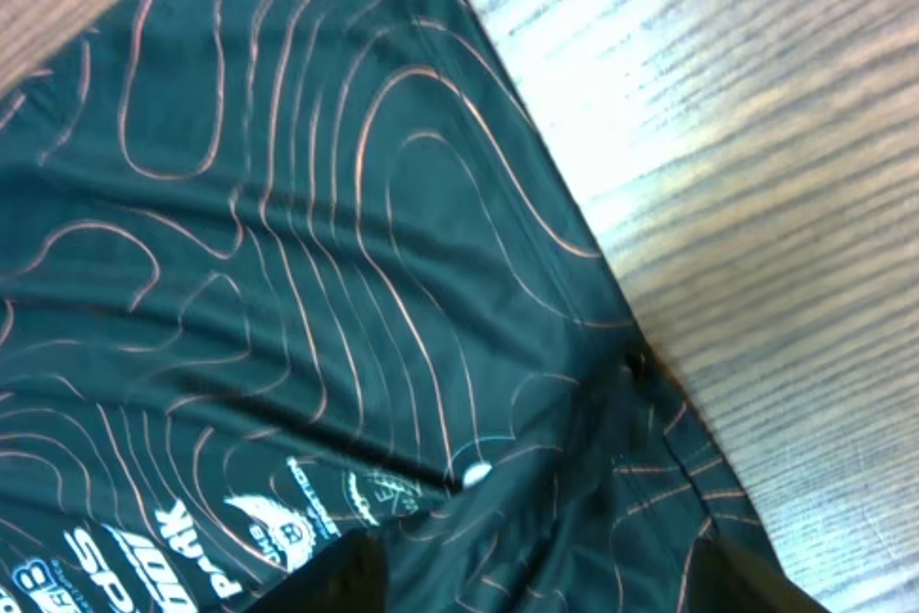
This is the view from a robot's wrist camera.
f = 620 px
Is the dark garment at (286, 320) within a radius of 30 cm around the gripper fingertips?
(A) Yes
(B) No
Answer:
A
